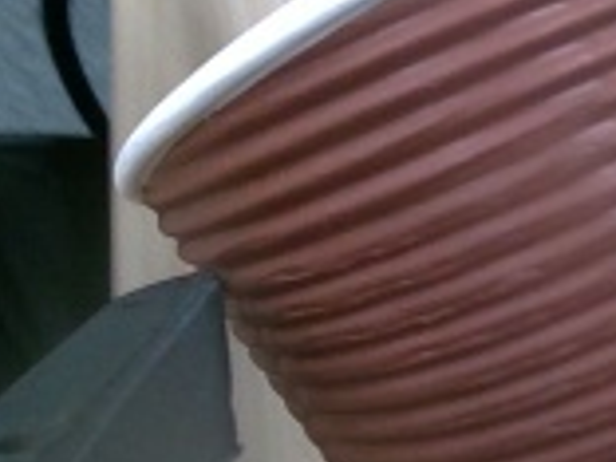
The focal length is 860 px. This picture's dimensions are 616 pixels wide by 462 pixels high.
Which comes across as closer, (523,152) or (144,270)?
(523,152)

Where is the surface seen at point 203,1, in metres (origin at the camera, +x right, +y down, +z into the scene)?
(-0.030, -0.069, 0.275)

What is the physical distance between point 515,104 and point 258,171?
1.18 inches

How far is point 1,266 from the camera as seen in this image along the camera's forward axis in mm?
303

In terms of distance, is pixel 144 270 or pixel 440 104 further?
pixel 144 270

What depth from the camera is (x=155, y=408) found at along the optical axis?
83 millimetres

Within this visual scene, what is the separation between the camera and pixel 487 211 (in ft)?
0.282

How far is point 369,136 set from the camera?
0.297ft

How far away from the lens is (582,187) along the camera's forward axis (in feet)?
0.274

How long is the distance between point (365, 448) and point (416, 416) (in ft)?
0.036

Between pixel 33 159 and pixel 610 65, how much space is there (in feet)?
0.975

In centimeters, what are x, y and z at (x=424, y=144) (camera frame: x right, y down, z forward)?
(1.2, -0.9, 8.8)

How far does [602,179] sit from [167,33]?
203 mm

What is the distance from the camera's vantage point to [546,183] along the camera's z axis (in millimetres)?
84

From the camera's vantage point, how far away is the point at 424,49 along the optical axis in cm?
8.7

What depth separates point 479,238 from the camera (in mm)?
87

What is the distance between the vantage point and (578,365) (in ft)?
0.285

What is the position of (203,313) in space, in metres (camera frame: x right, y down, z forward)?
(-0.010, 0.008, 0.091)

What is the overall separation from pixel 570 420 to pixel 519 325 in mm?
12

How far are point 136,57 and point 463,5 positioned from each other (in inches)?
7.48
